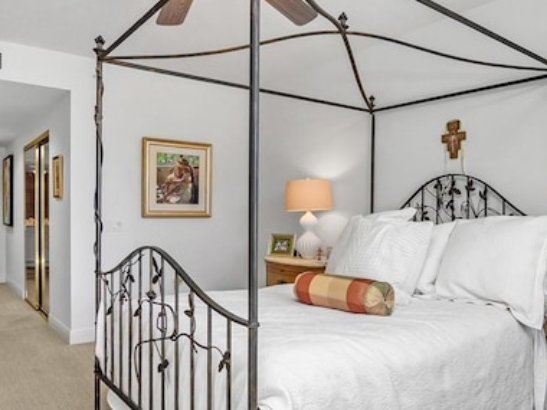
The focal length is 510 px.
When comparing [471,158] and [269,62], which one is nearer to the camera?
[471,158]

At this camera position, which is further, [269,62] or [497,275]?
[269,62]

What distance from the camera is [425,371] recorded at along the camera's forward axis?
1833 mm

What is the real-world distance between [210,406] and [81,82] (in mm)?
3681

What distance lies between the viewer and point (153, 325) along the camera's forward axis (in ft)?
7.75

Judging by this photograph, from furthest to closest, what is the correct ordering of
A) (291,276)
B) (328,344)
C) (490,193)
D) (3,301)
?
(3,301) > (291,276) > (490,193) > (328,344)

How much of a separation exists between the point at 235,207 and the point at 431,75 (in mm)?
2510

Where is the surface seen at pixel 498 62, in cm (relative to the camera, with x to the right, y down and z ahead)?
(145, -92, 311)

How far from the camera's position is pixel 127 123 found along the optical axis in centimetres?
474

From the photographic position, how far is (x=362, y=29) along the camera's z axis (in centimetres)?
373

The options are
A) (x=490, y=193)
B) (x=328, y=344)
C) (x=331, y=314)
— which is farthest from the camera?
(x=490, y=193)

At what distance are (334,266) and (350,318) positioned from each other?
0.86m

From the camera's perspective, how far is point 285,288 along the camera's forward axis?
3093 mm

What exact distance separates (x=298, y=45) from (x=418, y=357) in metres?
3.07

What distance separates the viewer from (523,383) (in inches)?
89.2

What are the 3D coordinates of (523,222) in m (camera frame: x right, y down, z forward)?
(1.29, 0.09, 2.48)

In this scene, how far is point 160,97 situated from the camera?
16.1 feet

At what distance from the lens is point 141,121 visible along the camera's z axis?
4.82 m

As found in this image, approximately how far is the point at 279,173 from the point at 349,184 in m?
1.04

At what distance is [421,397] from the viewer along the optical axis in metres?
1.80

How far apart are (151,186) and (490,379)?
357 centimetres

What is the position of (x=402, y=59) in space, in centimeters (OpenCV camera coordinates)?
(99, -111, 378)

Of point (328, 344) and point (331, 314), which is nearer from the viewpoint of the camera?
point (328, 344)
